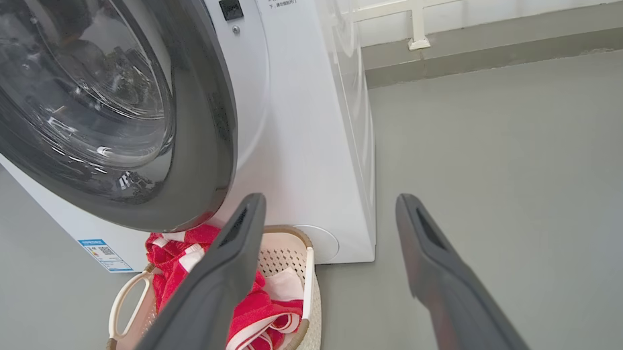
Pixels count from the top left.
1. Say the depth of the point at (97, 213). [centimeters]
50.7 cm
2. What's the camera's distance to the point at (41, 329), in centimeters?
69.4 cm
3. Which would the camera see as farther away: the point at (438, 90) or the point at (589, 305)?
the point at (438, 90)
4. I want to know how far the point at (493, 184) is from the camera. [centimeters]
66.5 cm
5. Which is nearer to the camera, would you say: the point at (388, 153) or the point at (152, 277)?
the point at (152, 277)
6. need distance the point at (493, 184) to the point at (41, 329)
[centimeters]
96.8 cm
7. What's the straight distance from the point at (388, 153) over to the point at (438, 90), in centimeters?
32.9 cm
